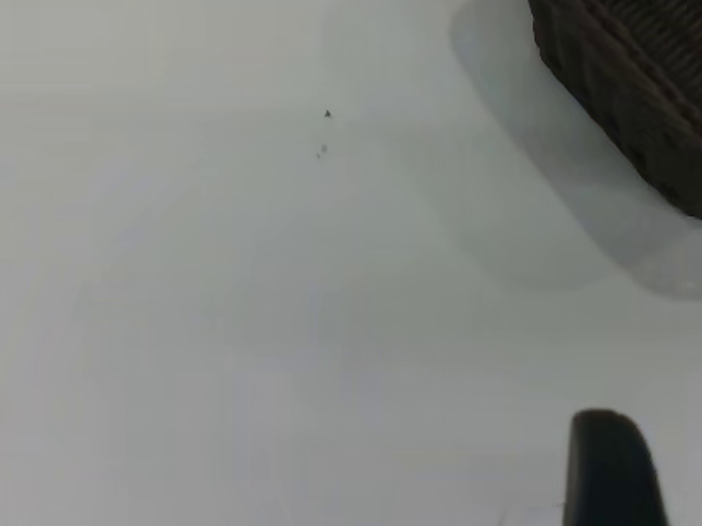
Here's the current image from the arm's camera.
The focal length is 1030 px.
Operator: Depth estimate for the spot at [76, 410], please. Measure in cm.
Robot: Roughly 45.2 cm.
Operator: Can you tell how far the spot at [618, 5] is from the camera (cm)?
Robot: Depth: 51.9 cm.
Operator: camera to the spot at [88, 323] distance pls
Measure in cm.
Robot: Close to 47.0 cm.
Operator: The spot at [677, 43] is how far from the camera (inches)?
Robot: Close to 20.0 in.
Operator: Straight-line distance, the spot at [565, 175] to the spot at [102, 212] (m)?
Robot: About 0.219 m.
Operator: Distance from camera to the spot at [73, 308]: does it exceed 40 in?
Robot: no
